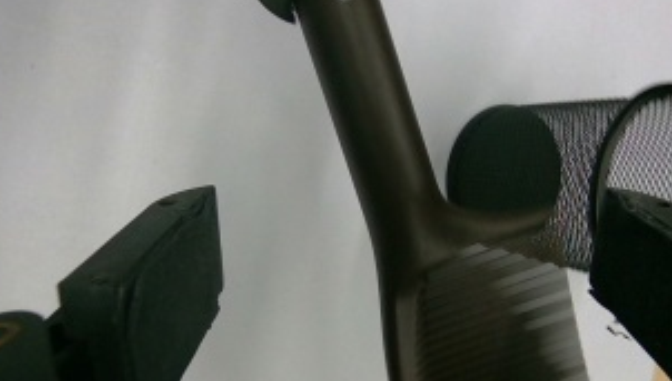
Please report the distance between the lens and the spot at pixel (183, 14).

202 millimetres

At what distance from the camera does the spot at pixel (279, 10) appear?

106 millimetres

I'm wondering how far the spot at pixel (179, 23) is from the spot at pixel (341, 370).

180 millimetres

The spot at pixel (628, 108) is how far from the camera?

175 millimetres

